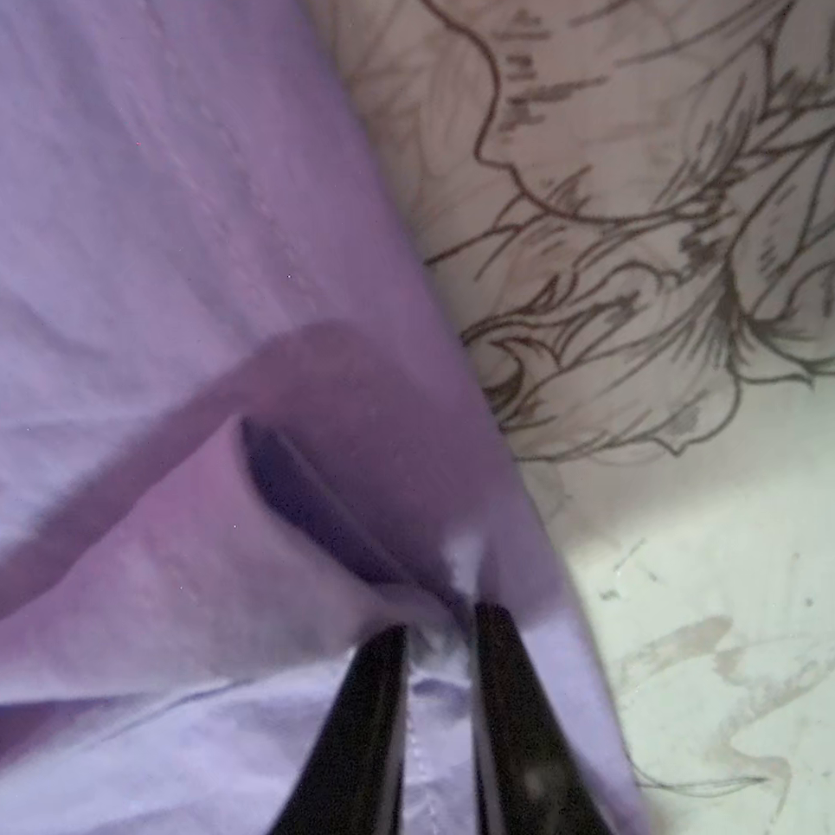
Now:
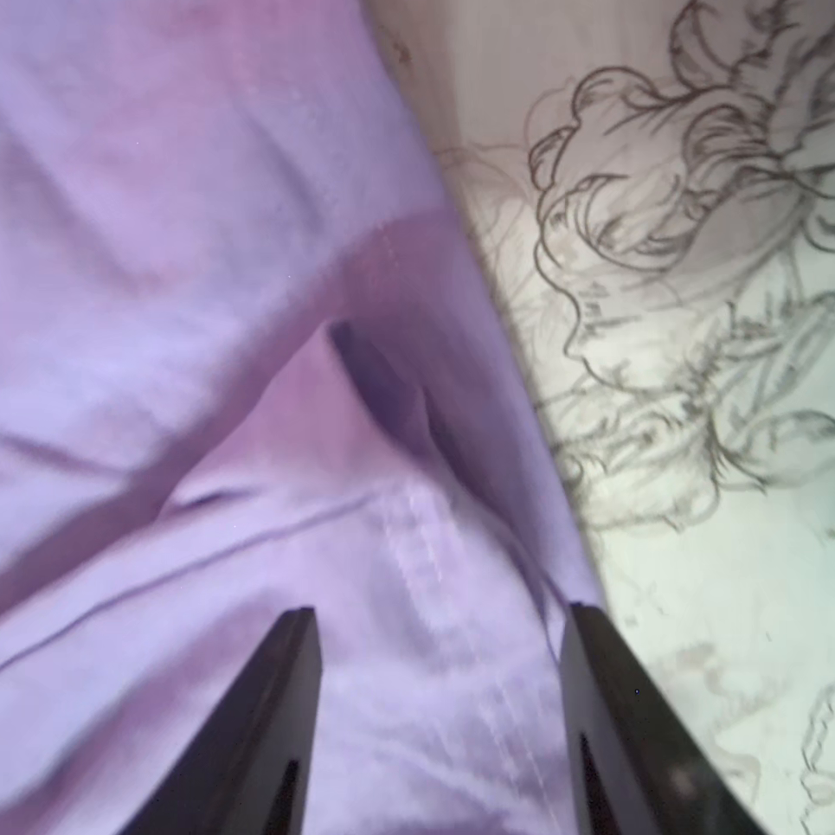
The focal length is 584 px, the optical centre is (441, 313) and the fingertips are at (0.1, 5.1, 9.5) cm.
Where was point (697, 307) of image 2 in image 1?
[707, 54]
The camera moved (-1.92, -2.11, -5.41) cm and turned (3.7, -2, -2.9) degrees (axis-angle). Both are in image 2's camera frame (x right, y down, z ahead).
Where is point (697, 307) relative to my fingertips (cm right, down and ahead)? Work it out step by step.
Same point in image 1: (707, 54)
Lens distortion: small
With the camera's turn undone = (707, 54) rotated by (-3.7, 2, 2.9) degrees = (737, 108)
Disparity in y = 108 - 307 = -199 px
Pixels from centre = 108 - 313 = -205 px
Depth = (focal length * move down - pixels from centre * move ahead) / disparity = (584 * (-2.11) - (-205) * (-5.41)) / (-199) = (-1232.24 - 1109.05) / (-199) = -2341.29 / (-199) = 11.8 cm
Right of the camera = (x - centre x) * depth / focal length = (697 - 441) * 11.8 / 584 = 5.2 cm
Down from the camera = (y - centre y) * depth / focal length = (307 - 313) * 11.8 / 584 = -0.1 cm
Offset = (right, down, depth) - fingertips = (5.2, -0.1, 11.8) - (0.1, 5.1, 9.5) = (5.1, -5.2, 2.3) cm
Would the fingertips close on that exact spot? no
